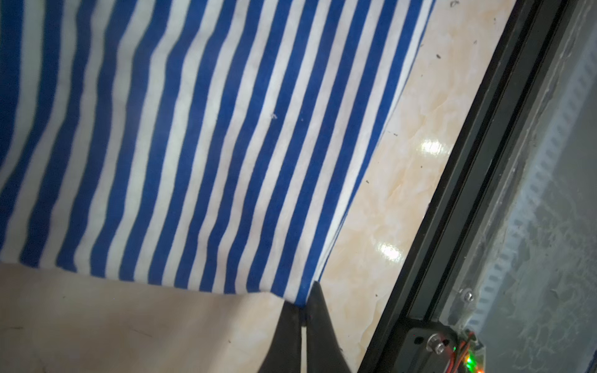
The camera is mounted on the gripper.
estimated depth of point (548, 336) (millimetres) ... 267
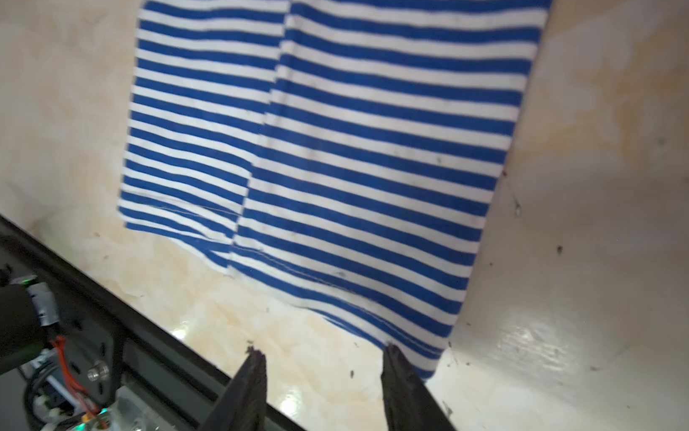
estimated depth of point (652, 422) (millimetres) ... 109
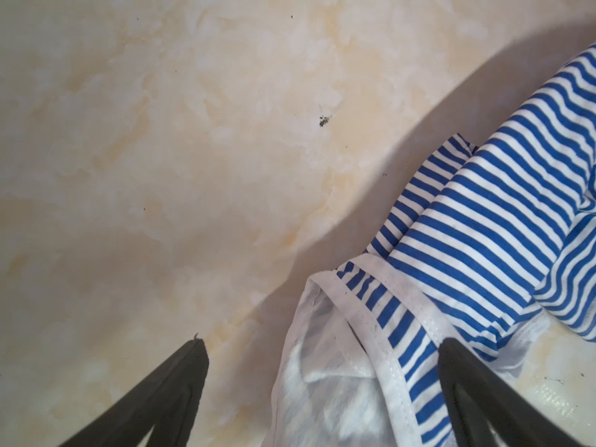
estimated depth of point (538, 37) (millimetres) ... 184
